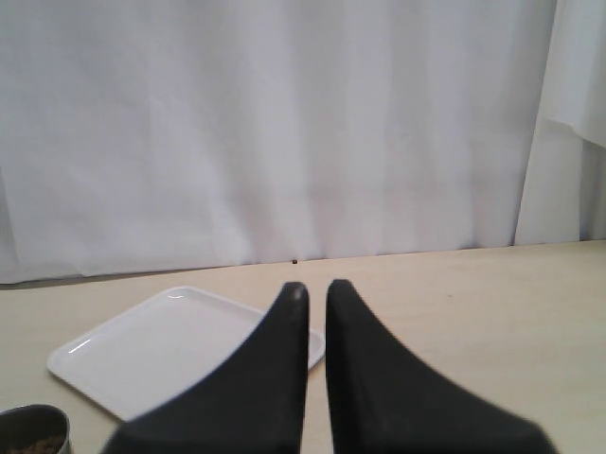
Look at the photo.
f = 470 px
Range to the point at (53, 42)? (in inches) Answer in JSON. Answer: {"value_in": 22.6}
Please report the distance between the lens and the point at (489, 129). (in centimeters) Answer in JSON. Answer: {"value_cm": 65.7}
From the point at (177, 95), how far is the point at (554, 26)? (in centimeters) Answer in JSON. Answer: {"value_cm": 49.8}
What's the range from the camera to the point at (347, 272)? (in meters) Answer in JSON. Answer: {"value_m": 0.662}
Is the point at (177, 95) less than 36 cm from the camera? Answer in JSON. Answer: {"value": false}
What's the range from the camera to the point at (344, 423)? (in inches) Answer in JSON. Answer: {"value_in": 3.2}
